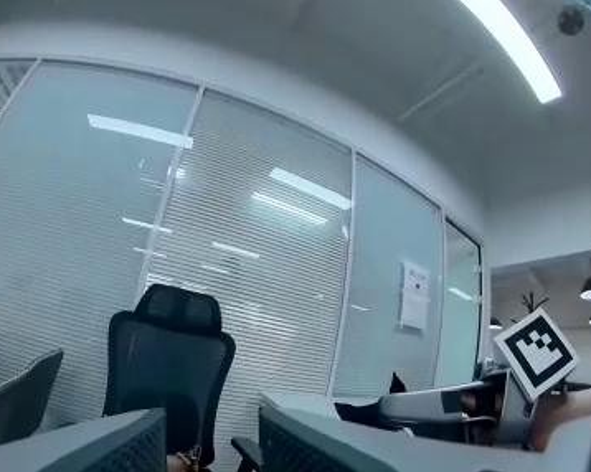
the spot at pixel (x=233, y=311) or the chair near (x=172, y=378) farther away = spot at pixel (x=233, y=311)
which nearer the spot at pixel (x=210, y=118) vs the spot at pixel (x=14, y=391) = spot at pixel (x=14, y=391)
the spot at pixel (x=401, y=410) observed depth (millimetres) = 195
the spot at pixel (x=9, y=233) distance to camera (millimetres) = 663
